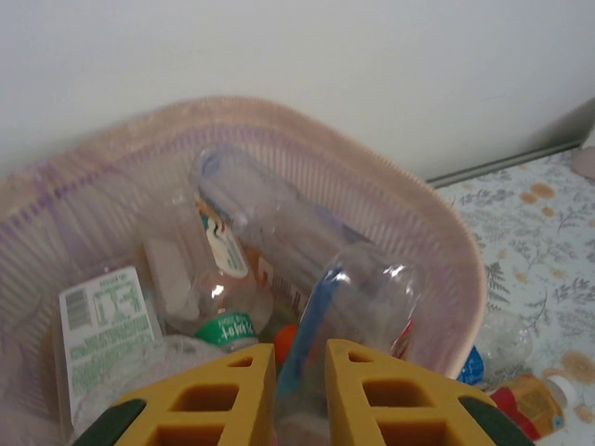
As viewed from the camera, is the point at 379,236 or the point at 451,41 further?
the point at 451,41

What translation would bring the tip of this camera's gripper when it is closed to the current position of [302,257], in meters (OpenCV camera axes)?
(0.004, -0.011, 0.162)

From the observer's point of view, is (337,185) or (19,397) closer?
(19,397)

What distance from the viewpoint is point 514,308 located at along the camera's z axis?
496 mm

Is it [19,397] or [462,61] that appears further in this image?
[462,61]

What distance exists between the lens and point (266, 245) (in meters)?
0.273

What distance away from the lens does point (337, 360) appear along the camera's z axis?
0.255ft

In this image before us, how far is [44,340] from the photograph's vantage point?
9.45 inches

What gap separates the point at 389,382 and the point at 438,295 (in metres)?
0.152

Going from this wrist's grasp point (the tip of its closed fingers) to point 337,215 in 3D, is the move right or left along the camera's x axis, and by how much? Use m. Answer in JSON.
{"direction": "right", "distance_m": 0.033}

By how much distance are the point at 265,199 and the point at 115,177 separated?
115 mm

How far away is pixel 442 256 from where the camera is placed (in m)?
0.207

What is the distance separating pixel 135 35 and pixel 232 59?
10.4 cm

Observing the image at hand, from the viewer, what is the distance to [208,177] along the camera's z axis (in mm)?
286

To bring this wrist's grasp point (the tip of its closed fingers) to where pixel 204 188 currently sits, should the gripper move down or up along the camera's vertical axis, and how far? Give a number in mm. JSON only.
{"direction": "up", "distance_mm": 62}

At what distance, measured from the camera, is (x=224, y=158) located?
292 mm

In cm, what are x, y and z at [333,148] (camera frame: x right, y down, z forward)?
(2.8, -5.2, 25.6)

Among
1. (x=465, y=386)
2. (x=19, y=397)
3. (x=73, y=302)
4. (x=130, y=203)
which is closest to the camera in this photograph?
(x=465, y=386)

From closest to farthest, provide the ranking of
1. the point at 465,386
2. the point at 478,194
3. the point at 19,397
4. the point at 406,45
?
the point at 465,386, the point at 19,397, the point at 406,45, the point at 478,194

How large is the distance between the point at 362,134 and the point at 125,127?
15.41 inches

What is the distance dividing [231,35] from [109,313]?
0.315 meters

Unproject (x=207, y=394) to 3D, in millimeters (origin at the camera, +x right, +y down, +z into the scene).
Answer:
(-17, 34, 72)

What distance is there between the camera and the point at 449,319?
7.31 inches

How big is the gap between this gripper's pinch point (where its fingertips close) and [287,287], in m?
0.189

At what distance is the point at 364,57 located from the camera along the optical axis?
0.476m

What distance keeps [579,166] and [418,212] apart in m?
0.655

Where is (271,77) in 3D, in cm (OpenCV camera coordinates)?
(-2.8, -17.9, 44.9)
